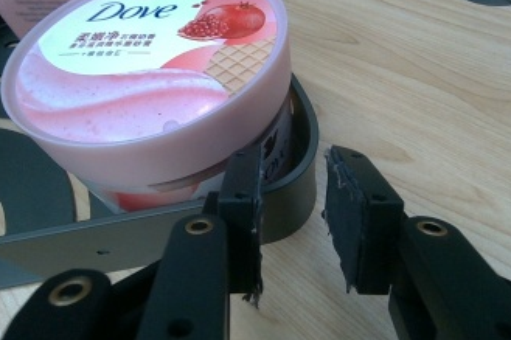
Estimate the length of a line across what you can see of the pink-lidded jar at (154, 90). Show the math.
True size ≈ 8.8 cm
Endpoints: (4, 103), (289, 80)
Apparent size = sqrt((289 - 4)^2 + (103 - 80)^2) = 286 px
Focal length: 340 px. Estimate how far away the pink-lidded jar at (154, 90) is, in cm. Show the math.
Depth = focal length * true size / apparent size = 340 * 8.8 / 286 = 10.5 cm
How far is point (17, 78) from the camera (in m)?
0.111
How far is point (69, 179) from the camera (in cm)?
17.4
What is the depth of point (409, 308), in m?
0.068
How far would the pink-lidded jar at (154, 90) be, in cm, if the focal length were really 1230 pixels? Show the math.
Depth = focal length * true size / apparent size = 1230 * 8.8 / 286 = 37.8 cm
